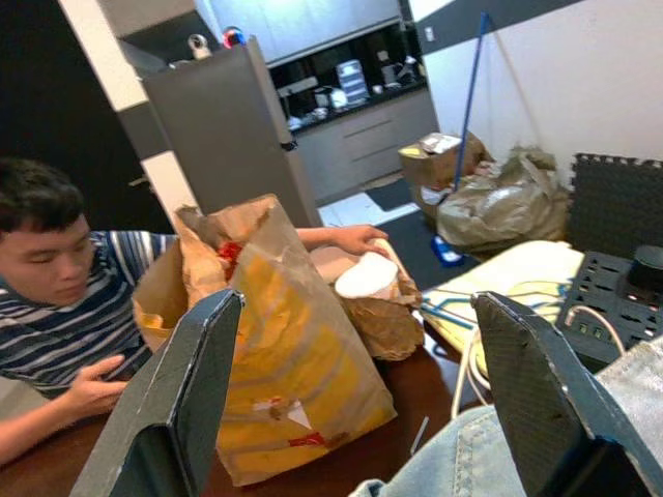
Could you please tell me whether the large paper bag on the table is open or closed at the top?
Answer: The large paper bag is open at the top.
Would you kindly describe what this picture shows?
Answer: Between two dark gripper fingers, a brown and yellow paper bag stands on a dark table beside a person in a striped shirt, with cables, a cardboard box, a plastic bag and a kitchen area further back.
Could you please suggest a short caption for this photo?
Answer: Paper bag on a table in a home, with a kitchen in the background.
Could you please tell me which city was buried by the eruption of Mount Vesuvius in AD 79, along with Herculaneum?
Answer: Pompeii
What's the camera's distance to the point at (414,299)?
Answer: 56.8 centimeters
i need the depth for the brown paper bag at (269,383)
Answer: 36.7 centimeters
